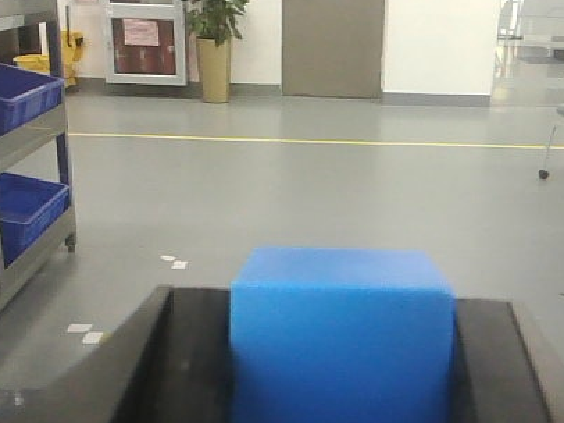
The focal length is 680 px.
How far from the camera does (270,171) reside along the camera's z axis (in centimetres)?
366.3

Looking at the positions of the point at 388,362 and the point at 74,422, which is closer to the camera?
the point at 74,422

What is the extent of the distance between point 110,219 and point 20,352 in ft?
3.476

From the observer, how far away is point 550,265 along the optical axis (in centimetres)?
257.5

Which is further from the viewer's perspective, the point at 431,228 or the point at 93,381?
the point at 431,228

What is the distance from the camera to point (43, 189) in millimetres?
2556

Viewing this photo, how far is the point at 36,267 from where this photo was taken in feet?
7.606

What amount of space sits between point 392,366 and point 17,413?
49 mm

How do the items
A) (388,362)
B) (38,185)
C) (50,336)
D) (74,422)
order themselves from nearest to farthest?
1. (74,422)
2. (388,362)
3. (50,336)
4. (38,185)

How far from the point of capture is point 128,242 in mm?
2766

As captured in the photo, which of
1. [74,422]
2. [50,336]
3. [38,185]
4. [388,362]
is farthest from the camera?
[38,185]

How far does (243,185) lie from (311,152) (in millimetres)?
712

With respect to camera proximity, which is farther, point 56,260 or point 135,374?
point 56,260

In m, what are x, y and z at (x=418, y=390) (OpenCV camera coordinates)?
(0.020, 0.026, 0.100)

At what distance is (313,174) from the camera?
3613 mm

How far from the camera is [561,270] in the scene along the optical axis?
2520 millimetres

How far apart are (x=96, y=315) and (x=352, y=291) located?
2214mm

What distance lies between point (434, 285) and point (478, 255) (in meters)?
2.662

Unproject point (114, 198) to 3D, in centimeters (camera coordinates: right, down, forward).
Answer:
(-77.6, -6.2, 326.1)

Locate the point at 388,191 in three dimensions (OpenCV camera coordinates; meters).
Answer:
(0.522, -0.099, 3.370)

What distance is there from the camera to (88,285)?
2.408 metres

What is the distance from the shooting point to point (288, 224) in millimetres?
2957
